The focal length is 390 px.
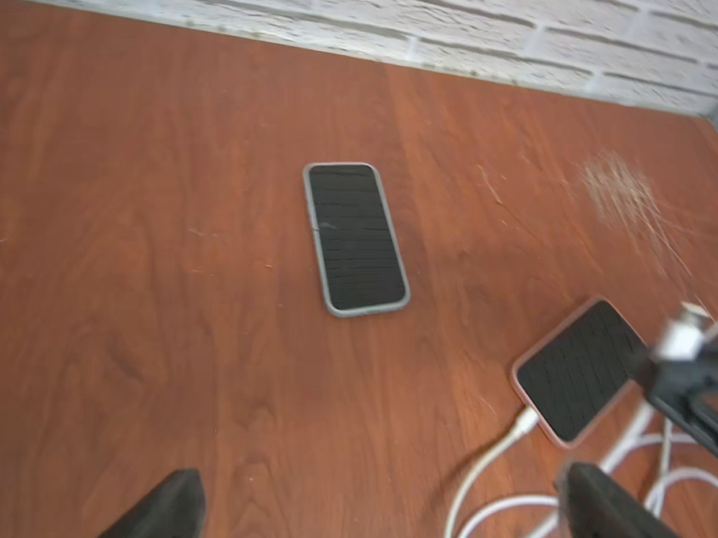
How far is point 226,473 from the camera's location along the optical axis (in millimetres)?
260

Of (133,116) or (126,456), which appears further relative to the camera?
(133,116)

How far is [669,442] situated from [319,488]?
30.8cm

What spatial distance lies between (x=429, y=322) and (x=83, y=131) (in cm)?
34.0

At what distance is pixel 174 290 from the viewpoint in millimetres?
308

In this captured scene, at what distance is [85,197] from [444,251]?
309 millimetres

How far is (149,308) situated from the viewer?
29.8 cm

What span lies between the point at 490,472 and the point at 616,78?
24.34 inches

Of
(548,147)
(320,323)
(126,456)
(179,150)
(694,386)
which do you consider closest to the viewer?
(694,386)

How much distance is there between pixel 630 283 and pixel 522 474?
0.246 meters

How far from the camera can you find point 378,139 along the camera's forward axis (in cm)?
42.8

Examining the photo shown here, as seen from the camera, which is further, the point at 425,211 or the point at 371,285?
the point at 425,211

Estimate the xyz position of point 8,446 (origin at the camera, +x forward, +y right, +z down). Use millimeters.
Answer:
(248, -205, 97)

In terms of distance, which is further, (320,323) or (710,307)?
(710,307)

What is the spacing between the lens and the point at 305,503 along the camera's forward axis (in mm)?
261

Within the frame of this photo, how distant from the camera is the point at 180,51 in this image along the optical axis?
1.400 ft

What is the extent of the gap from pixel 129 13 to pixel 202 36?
0.293 ft

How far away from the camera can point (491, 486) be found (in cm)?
28.6

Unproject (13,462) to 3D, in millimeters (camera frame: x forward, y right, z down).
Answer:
(244, -199, 105)

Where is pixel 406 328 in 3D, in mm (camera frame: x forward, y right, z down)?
(330, 42, 48)

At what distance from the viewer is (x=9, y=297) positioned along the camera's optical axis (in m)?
0.284

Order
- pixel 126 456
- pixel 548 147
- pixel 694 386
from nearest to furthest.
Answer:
pixel 694 386 < pixel 126 456 < pixel 548 147

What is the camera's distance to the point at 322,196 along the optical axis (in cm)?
36.7
